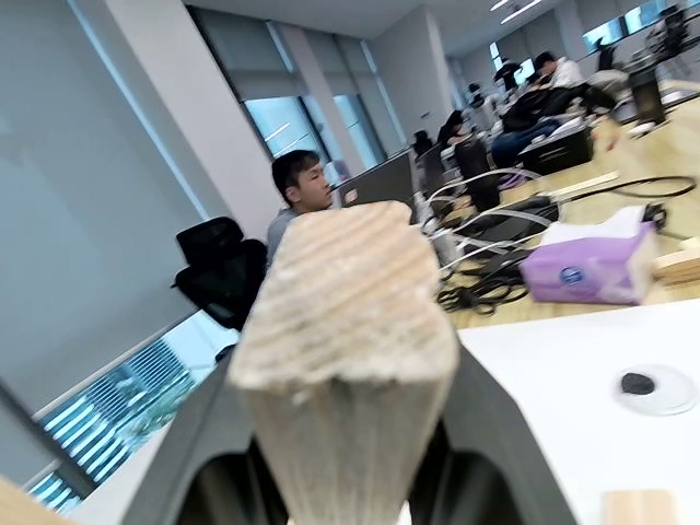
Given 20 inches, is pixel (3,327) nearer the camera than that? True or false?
False.
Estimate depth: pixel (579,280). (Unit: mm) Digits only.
408
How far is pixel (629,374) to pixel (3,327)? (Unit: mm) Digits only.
1739
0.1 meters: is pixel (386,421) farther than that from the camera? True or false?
False.
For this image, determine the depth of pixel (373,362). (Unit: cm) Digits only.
4.9
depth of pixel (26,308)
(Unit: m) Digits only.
1.238
